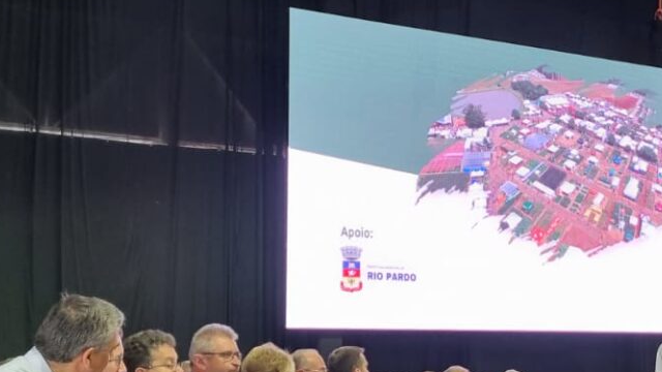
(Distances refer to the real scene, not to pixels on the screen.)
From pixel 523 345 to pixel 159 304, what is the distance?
133 inches

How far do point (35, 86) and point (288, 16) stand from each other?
211 centimetres

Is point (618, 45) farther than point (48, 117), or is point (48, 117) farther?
point (618, 45)

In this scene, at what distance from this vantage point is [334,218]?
373 inches

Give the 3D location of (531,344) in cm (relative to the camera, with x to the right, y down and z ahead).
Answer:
(182, 145, 1077)

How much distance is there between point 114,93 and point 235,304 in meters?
1.84

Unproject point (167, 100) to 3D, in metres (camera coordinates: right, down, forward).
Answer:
(-1.25, -0.66, 9.61)

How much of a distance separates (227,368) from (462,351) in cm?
630

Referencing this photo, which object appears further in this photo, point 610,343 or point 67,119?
point 610,343

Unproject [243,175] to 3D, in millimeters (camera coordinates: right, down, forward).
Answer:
(-681, -84, 9755)

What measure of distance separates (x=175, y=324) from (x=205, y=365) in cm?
515

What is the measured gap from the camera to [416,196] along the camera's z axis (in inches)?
386

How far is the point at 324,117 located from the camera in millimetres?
9628

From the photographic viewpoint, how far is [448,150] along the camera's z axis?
10086 mm

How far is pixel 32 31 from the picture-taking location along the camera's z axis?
917 cm

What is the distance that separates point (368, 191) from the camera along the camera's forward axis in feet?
31.6

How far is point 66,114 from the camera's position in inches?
364

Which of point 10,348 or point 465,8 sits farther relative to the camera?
point 465,8

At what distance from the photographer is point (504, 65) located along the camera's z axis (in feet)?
34.7

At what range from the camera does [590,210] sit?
1050 cm

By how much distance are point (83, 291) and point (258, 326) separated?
52.9 inches
